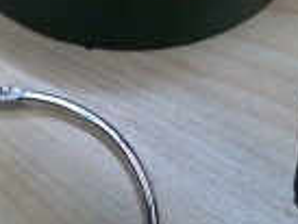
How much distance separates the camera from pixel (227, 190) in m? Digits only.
0.150
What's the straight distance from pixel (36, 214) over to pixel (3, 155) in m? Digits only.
0.022
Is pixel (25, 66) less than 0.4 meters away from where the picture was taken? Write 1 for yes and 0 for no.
1
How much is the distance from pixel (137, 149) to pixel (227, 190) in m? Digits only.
0.030
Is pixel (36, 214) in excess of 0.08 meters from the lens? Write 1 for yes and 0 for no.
1
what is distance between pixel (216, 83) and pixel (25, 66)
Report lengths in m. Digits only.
0.067
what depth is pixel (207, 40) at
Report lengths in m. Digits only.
0.175
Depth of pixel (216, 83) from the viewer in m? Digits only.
0.167
